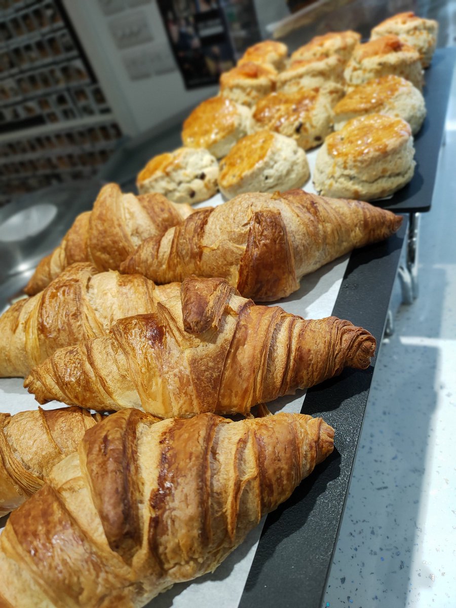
the glazed scone at 366,158 physical width:
7.4 centimeters.
the golden croissant at 201,357 span:
16.4 centimeters.
camera-to-glazed scone at 366,158 distance:
34.2 centimeters.
